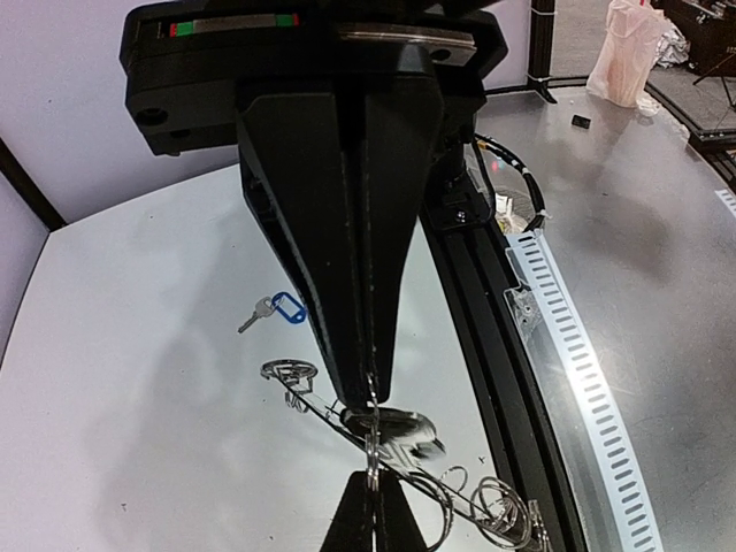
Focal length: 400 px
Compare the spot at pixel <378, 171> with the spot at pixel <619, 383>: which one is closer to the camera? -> spot at pixel <378, 171>
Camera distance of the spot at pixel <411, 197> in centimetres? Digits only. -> 8.6
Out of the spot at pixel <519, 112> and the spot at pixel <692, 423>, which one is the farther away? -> spot at pixel <519, 112>
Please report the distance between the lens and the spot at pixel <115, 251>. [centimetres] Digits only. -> 55.0
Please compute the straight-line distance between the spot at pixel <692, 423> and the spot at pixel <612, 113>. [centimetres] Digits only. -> 52.5
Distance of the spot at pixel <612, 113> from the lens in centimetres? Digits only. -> 54.9
